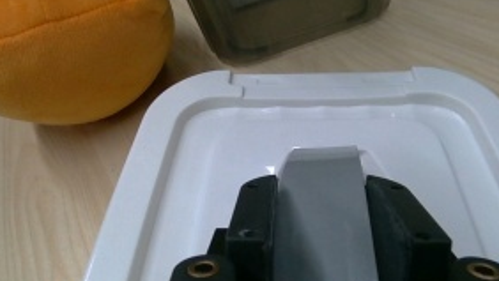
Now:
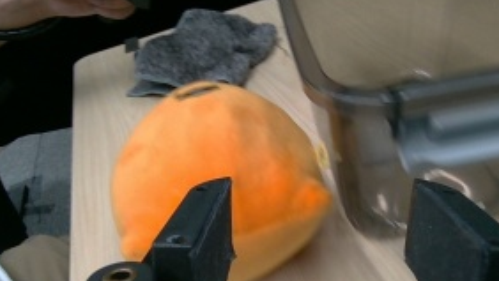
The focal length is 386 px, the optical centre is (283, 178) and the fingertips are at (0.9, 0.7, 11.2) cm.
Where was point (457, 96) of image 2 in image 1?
out of view
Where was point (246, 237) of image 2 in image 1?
[60, 27]
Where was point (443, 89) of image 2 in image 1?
out of view
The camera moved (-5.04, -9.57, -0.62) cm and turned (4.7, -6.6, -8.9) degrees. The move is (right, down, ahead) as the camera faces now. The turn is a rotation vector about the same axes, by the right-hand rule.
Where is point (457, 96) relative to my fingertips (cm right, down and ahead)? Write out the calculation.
Same point in image 1: out of view, so can't triangulate
Depth ≈ 16.1 cm
Right of the camera = (x - centre x) × depth / focal length = (457 - 283) × 16.1 / 386 = 7.3 cm
Down from the camera = (y - centre y) × depth / focal length = (96 - 178) × 16.1 / 386 = -3.4 cm
Offset = (right, down, depth) - fingertips = (7.3, -3.4, 16.1) - (0.9, 0.7, 11.2) = (6.4, -4.1, 4.9) cm
Between the fingers? no
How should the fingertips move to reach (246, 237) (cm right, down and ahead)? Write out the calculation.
Same point in image 1: (60, 27)
Lens distortion: small
Corrected for the turn = (60, 27) rotated by (-4.7, 6.6, 8.9) degrees = (142, 43)
Disparity in y = 43 - 237 = -194 px
Pixels from centre = 43 - 178 = -135 px
Depth = (focal length × move down - pixels from centre × move ahead) / disparity = (386 × (-9.57) - (-135) × (-0.62)) / (-194) = (-3694.02 - 83.7) / (-194) = -3777.72 / (-194) = 19.5 cm
Right of the camera = (x - centre x) × depth / focal length = (246 - 283) × 19.5 / 386 = -1.9 cm
Down from the camera = (y - centre y) × depth / focal length = (237 - 178) × 19.5 / 386 = 3.0 cm
Offset = (right, down, depth) - fingertips = (-1.9, 3.0, 19.5) - (0.9, 0.7, 11.2) = (-2.8, 2.3, 8.3) cm
Between the fingers? no
